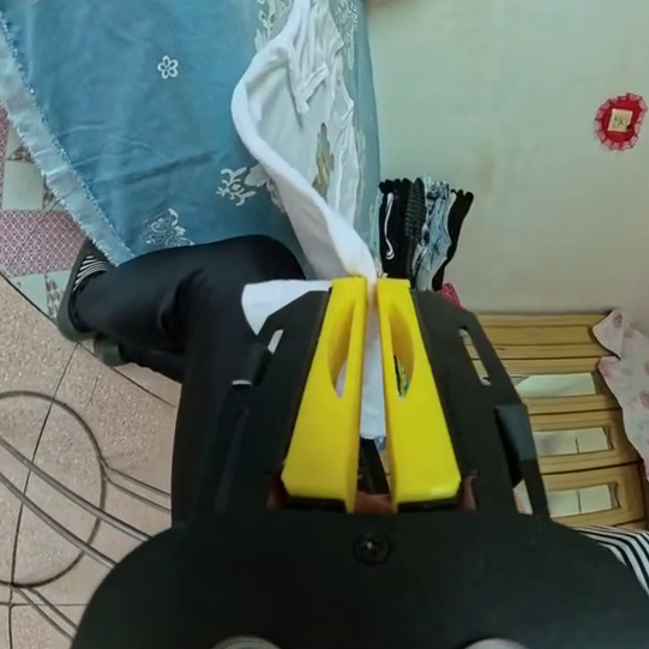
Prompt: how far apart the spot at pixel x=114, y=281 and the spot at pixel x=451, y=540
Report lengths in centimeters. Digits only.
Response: 76.0

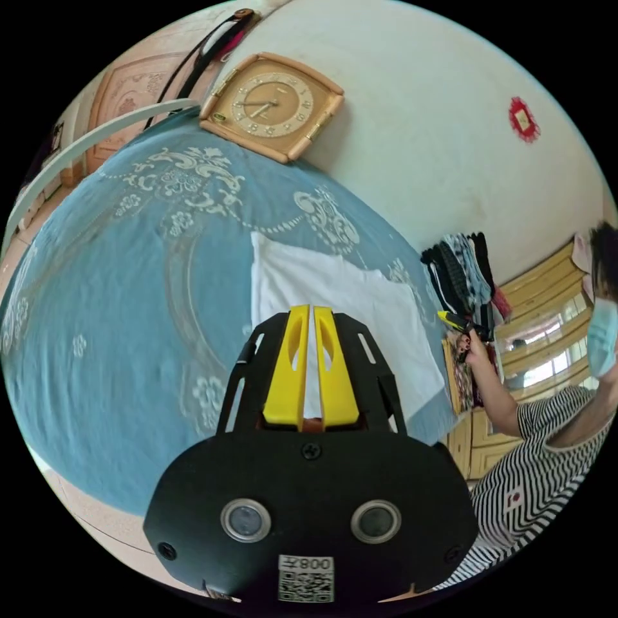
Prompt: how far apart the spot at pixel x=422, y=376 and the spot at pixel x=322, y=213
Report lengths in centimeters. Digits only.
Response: 75.1

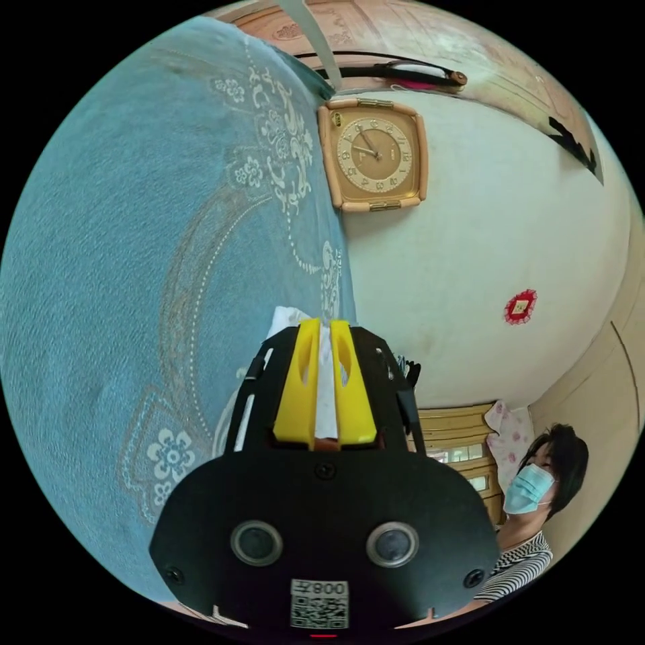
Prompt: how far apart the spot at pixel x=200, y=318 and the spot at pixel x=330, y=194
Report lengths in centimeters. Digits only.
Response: 76.4

